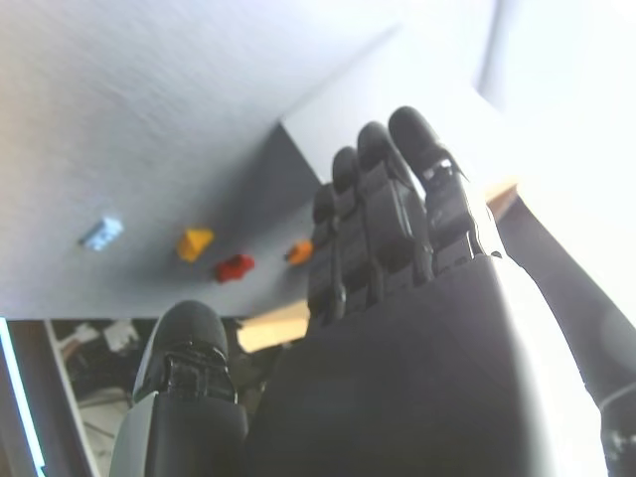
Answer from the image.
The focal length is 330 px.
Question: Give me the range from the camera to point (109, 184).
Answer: 266 millimeters.

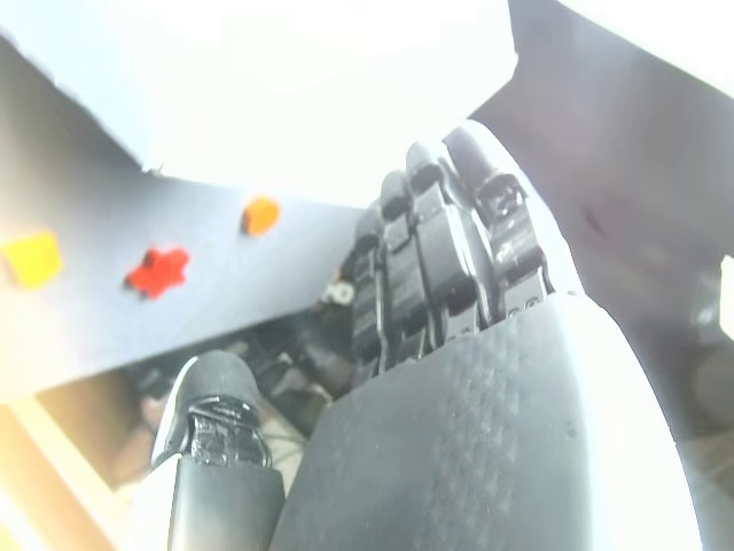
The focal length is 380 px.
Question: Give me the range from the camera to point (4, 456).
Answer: 502 millimeters.

